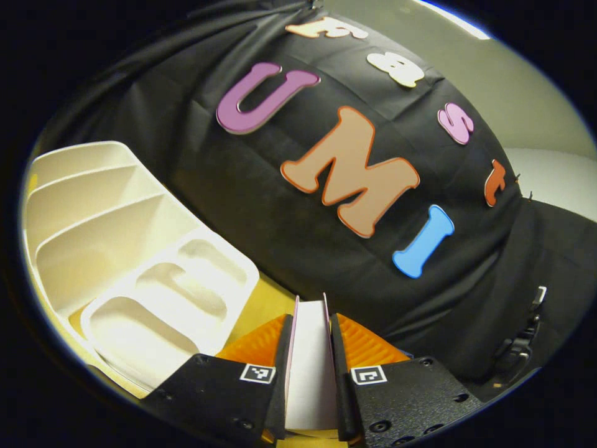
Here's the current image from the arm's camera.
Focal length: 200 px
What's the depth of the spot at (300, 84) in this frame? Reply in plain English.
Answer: I'd estimate 40.2cm.
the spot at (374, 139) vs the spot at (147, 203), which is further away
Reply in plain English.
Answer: The spot at (374, 139) sits farther back.
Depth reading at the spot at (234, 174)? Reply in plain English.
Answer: The camera is 55.0cm from the spot at (234, 174).
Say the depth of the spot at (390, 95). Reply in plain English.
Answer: Roughly 45.2cm.
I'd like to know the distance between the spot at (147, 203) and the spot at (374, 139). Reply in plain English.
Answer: Roughly 55.7cm.
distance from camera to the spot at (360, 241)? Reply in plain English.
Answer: The camera is 59.5cm from the spot at (360, 241).
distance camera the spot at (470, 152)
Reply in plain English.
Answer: About 49.6cm from the camera.
